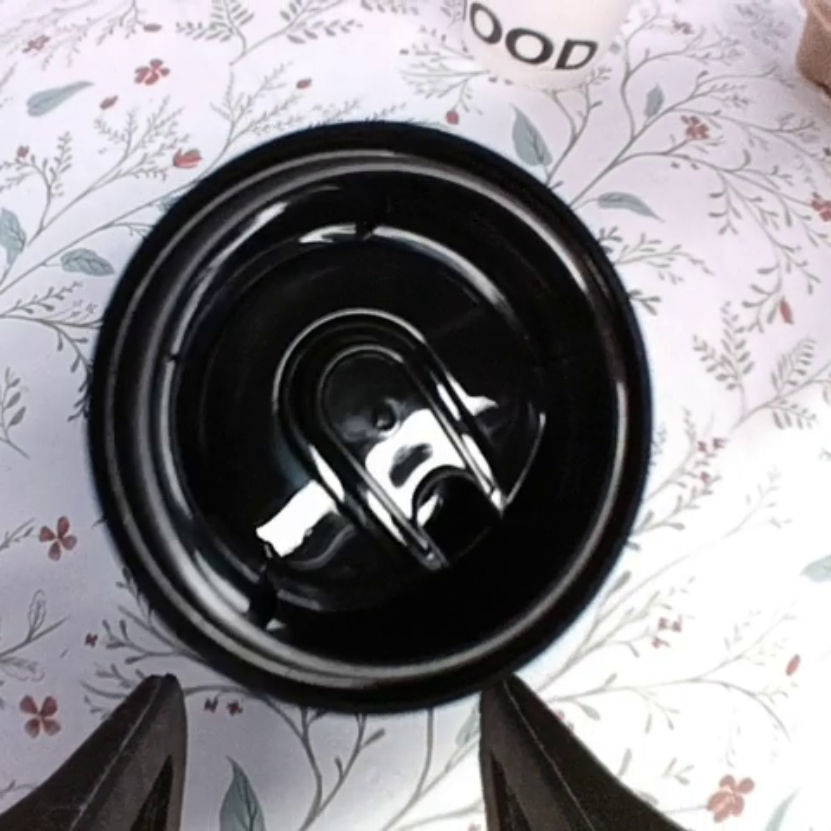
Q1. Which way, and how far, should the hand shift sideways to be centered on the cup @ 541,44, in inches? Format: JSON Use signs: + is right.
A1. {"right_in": 3.1}

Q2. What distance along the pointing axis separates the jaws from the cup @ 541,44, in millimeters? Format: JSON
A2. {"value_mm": 167}

